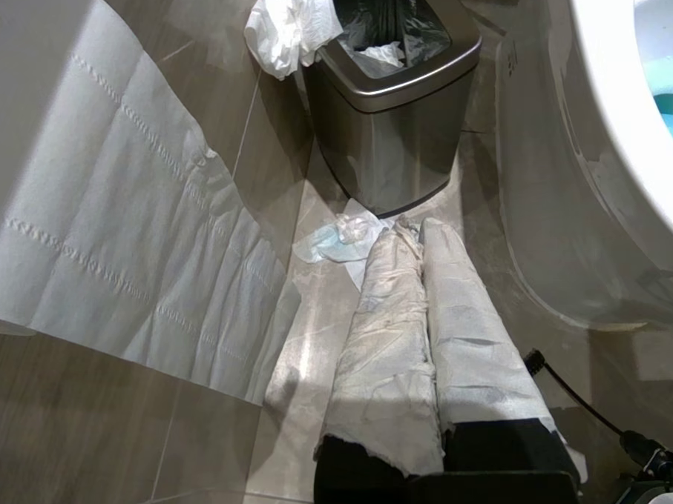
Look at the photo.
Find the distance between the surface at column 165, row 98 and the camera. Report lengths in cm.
Around 19.2 centimeters.
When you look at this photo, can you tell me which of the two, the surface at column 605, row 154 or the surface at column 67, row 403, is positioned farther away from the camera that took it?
The surface at column 605, row 154.
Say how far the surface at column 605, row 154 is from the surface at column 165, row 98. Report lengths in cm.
Around 32.0 centimeters.
